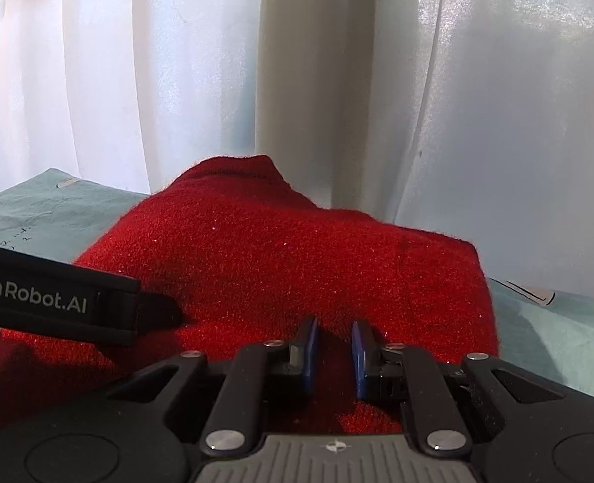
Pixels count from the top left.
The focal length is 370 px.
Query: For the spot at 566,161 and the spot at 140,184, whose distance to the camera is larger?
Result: The spot at 140,184, by depth.
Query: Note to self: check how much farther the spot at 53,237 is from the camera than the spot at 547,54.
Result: The spot at 53,237 sits 6.5 centimetres further back.
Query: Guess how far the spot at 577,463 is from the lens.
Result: Somewhere near 3.9 centimetres.
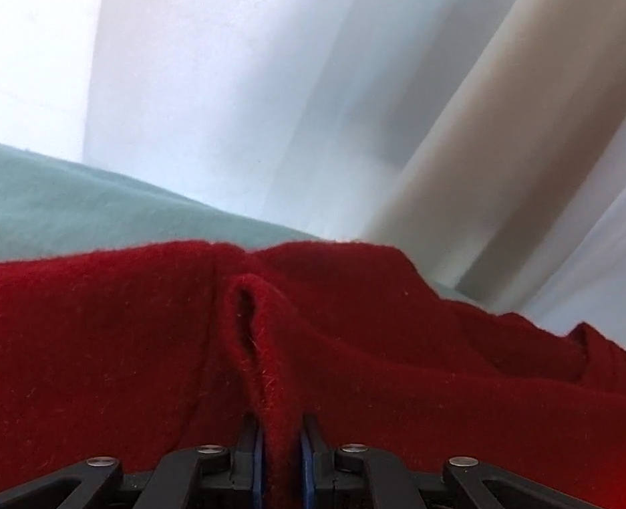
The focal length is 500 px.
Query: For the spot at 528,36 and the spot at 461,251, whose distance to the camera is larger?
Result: The spot at 461,251, by depth.
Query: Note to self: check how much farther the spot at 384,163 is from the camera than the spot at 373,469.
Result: The spot at 384,163 sits 26.7 centimetres further back.
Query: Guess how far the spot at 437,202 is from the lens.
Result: Somewhere near 34.8 centimetres.
